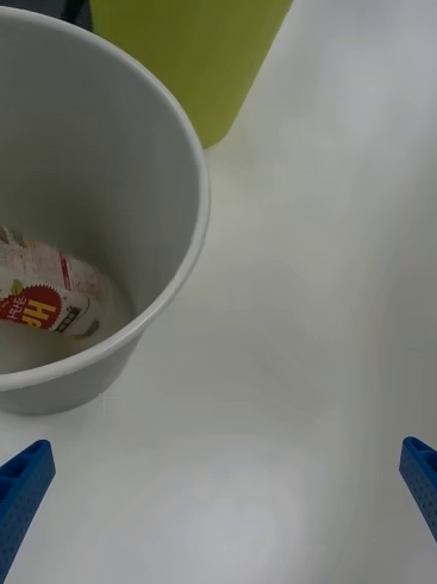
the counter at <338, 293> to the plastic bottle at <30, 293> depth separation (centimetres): 19.2
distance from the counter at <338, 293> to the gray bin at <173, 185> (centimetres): 28.7
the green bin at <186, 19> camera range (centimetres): 37.5
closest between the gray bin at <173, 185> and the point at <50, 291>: gray bin at <173, 185>
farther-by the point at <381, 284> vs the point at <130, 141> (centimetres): 22.7
